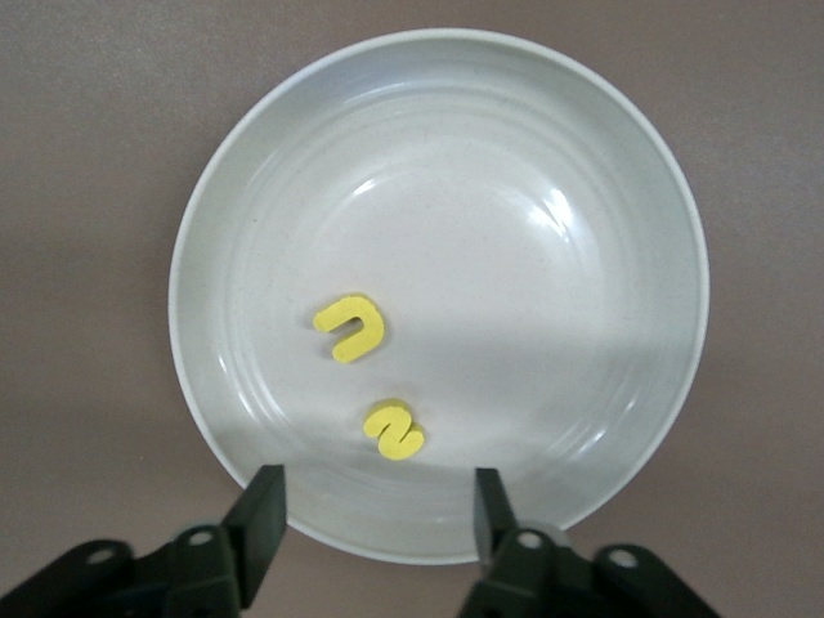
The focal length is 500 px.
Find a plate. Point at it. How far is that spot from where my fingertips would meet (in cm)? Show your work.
Where the fingertips would meet: pixel (382, 492), depth: about 16.4 cm
Plate: pixel (206, 233), depth: about 17.3 cm
Forward = object depth - fingertip depth = 17.3 - 16.4 = 0.9 cm
Right of the fingertips: about -6.2 cm
Down from the fingertips: about -8.7 cm
Distance = sqrt(forward^2 + right^2 + down^2) = sqrt(0.9^2 + (-6.2)^2 + (-8.7)^2) = 10.7 cm
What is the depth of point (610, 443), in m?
0.207
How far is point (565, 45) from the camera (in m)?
0.192
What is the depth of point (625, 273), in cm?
20.0
